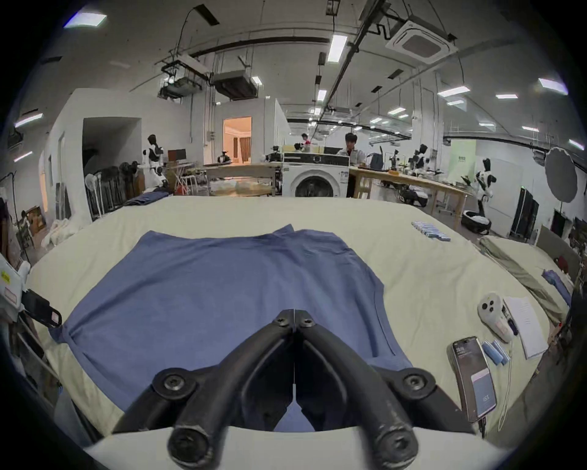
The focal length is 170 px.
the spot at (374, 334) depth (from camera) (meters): 0.22
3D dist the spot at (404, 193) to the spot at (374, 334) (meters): 4.42
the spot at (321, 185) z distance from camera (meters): 1.54
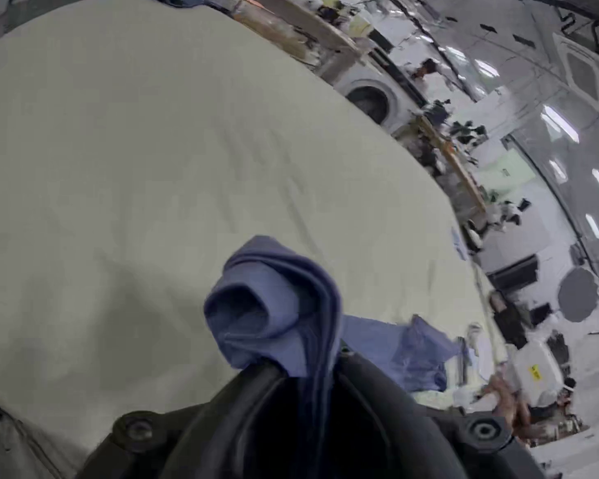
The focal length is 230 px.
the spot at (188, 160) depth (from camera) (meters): 0.29
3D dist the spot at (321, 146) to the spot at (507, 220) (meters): 4.33
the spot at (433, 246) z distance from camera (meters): 0.77
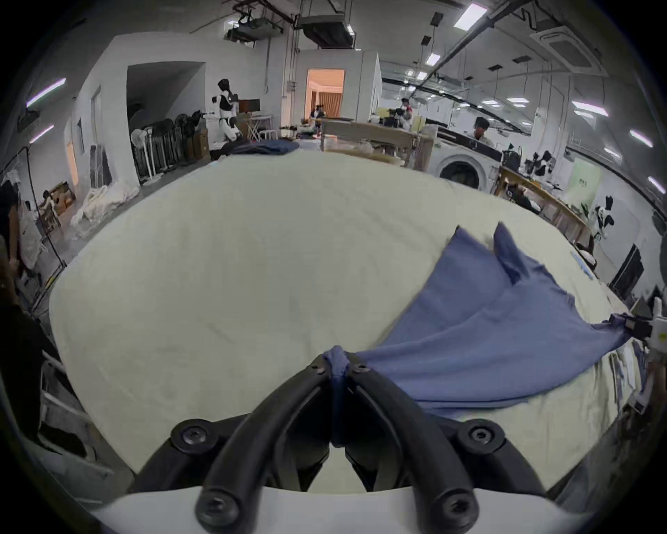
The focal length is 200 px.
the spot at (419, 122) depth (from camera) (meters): 5.75
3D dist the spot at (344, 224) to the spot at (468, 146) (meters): 1.44
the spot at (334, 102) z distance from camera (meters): 4.85
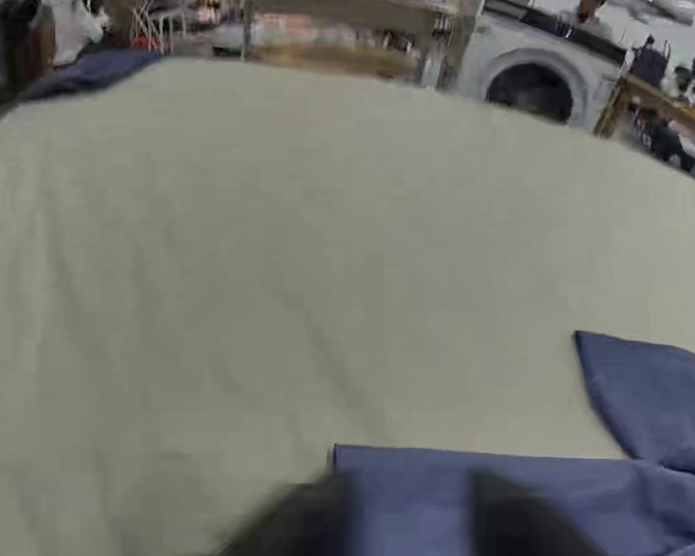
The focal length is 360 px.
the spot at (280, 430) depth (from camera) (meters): 0.20
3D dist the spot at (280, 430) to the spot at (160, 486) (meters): 0.08
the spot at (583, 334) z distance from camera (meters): 0.26
